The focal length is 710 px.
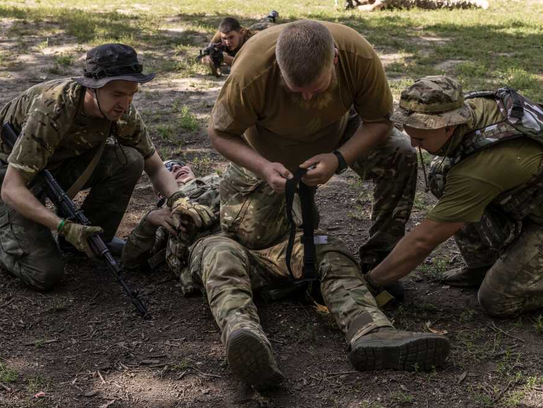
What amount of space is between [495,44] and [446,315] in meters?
8.27

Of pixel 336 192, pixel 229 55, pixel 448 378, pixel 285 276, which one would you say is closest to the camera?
pixel 448 378

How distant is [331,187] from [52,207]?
7.46 feet

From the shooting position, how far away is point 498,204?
12.6 feet

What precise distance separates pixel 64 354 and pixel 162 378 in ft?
2.00

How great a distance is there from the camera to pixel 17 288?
447 centimetres

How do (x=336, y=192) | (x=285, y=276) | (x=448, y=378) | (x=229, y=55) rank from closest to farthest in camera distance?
(x=448, y=378)
(x=285, y=276)
(x=336, y=192)
(x=229, y=55)

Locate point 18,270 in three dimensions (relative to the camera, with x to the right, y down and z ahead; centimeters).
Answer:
(-157, 41, 442)

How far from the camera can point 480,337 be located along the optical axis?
382 centimetres

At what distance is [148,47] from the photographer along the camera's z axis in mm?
10759

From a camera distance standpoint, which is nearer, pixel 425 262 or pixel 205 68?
pixel 425 262

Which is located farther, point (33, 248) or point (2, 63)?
point (2, 63)

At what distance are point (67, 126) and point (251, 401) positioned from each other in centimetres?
203

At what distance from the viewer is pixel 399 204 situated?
14.3 feet

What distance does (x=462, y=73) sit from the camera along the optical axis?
940 centimetres

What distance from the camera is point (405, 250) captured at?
3.73 meters

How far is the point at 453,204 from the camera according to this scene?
354 cm

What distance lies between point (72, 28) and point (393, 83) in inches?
219

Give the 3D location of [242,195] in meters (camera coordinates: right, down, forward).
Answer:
(-0.17, -0.05, 4.27)

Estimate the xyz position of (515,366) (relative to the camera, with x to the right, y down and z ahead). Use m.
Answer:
(1.22, 0.81, 3.50)

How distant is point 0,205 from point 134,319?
4.21ft

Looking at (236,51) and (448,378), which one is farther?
(236,51)

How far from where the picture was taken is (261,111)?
3944mm
